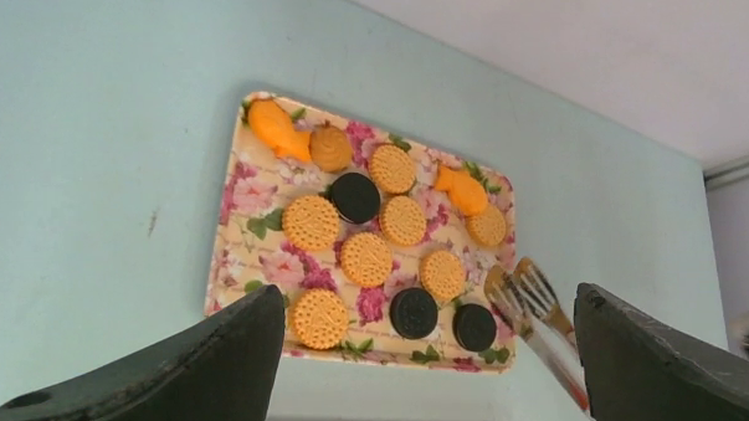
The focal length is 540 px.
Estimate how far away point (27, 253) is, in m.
0.34
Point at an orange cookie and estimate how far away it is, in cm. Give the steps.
Pixel: (308, 219)
Opposite edges: (282, 222), (338, 222)
Apparent size = 338 - 282 = 56 px
Real size ≈ 4.6 cm
Distance = focal length · real size / apparent size = 540 · 4.6 / 56 = 44.4 cm
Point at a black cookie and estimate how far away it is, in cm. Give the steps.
Pixel: (414, 308)
Opposite edges: (413, 288), (413, 338)
Apparent size = 338 - 288 = 50 px
Real size ≈ 4.4 cm
Distance = focal length · real size / apparent size = 540 · 4.4 / 50 = 47.5 cm
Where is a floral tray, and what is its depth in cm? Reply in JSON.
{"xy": [257, 258], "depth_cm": 41.9}
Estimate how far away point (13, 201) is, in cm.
34.0
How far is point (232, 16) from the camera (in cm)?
45.9
